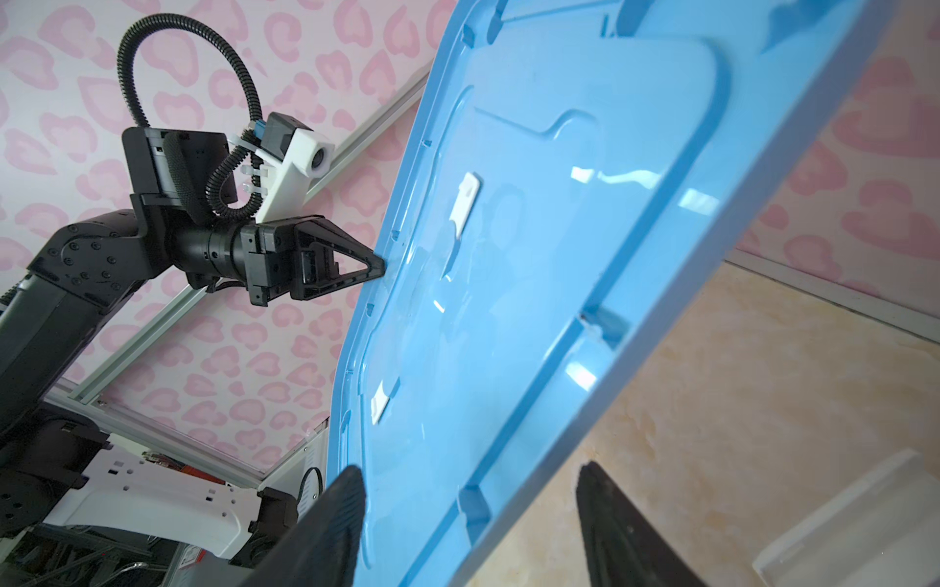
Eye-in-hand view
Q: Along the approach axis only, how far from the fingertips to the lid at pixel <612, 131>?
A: Around 1.6 inches forward.
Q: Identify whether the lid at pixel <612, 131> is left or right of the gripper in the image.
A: Looks like right.
